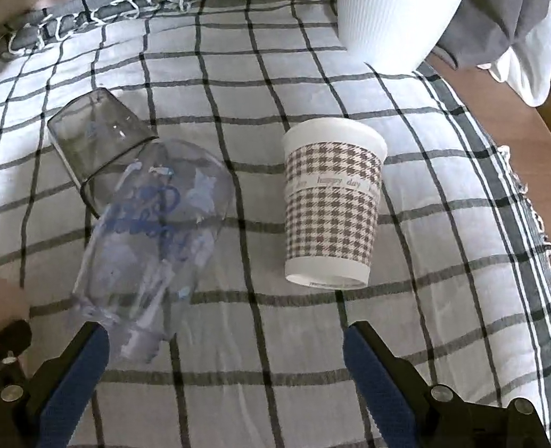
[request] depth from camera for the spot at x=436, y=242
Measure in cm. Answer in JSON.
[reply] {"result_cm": 24.1}
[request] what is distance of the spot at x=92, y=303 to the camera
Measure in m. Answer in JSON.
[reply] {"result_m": 0.138}
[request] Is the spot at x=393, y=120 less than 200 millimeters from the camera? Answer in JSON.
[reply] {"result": false}
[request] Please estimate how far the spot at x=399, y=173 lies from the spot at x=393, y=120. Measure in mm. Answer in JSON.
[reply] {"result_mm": 63}
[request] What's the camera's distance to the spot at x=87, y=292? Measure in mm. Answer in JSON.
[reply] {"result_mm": 140}
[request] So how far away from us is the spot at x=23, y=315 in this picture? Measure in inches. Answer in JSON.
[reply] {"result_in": 6.4}
